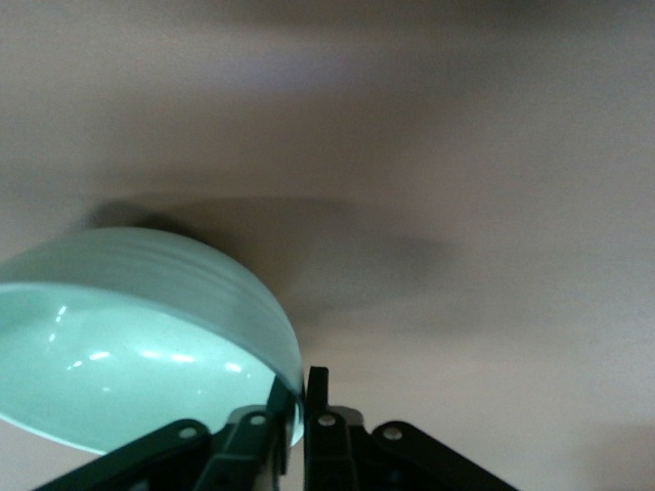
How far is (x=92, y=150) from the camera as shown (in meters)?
0.14

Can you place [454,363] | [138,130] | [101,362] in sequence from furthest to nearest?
[454,363] → [101,362] → [138,130]

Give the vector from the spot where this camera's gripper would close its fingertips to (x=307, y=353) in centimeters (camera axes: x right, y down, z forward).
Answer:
(-0.2, -0.1, 5.6)

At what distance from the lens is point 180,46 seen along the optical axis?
0.384 feet

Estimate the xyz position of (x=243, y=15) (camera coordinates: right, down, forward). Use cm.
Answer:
(-2.4, -6.5, 11.1)

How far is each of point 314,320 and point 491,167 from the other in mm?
111

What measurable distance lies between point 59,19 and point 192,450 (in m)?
0.13

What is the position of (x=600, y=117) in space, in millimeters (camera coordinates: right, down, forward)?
(85, -41, 124)

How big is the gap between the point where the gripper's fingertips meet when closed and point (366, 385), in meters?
0.09

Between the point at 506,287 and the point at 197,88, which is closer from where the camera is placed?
the point at 197,88

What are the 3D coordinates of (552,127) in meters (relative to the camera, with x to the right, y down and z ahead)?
(0.072, -0.039, 0.127)

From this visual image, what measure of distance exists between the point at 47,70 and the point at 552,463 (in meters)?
0.39

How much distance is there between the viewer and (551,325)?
0.19 metres

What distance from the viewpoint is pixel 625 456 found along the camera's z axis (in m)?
0.28

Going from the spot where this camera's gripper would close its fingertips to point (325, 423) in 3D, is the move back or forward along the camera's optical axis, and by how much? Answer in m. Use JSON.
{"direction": "back", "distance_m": 0.048}

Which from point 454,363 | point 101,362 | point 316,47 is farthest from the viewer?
point 454,363

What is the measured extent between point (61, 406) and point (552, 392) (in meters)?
0.26

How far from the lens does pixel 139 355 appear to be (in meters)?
0.19

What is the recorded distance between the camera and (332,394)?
0.818 ft

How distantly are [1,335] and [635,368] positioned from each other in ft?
0.98

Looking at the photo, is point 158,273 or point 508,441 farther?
point 508,441

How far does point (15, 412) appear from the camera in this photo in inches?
6.33

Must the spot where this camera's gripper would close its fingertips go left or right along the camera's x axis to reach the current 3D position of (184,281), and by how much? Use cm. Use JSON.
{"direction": "left", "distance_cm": 3.3}

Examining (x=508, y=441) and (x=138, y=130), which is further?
(x=508, y=441)

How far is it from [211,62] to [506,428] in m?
0.28

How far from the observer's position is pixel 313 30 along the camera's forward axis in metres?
0.11

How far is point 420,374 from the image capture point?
22.8cm
